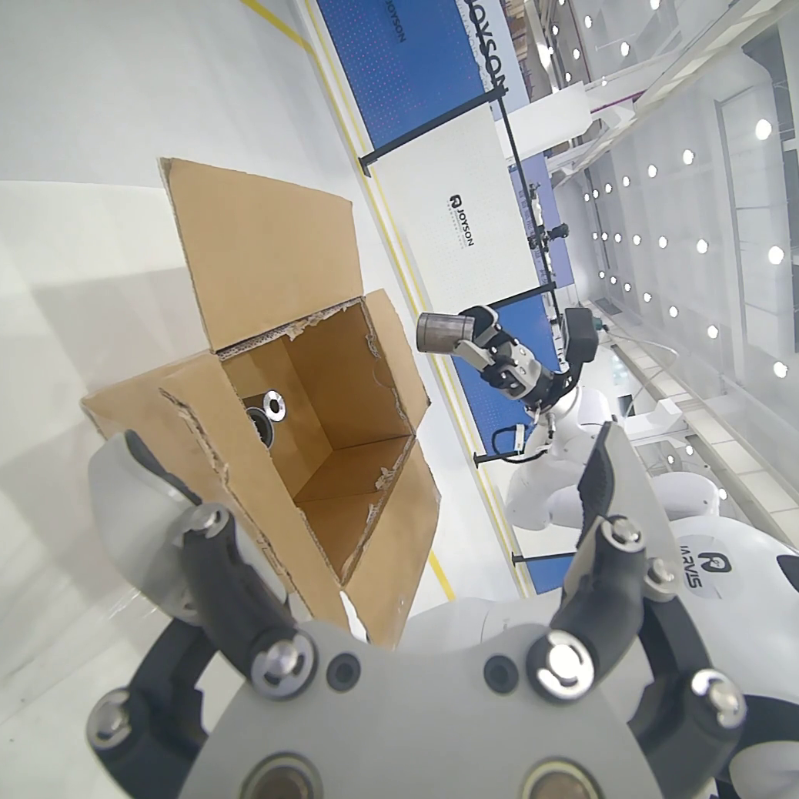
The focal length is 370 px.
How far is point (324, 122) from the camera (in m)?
2.413
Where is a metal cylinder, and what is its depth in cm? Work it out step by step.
Position in the image: (443, 331)
Opposite edges: (416, 332), (472, 336)
Size in the image = sqrt((472 - 416)^2 + (336 - 332)^2) = 56 px
Physical size: about 6.9 cm
Depth = focal length * physical size / size in the image = 370 * 6.9 / 56 = 45.6 cm
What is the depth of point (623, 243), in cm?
709.3
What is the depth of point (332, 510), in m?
0.451
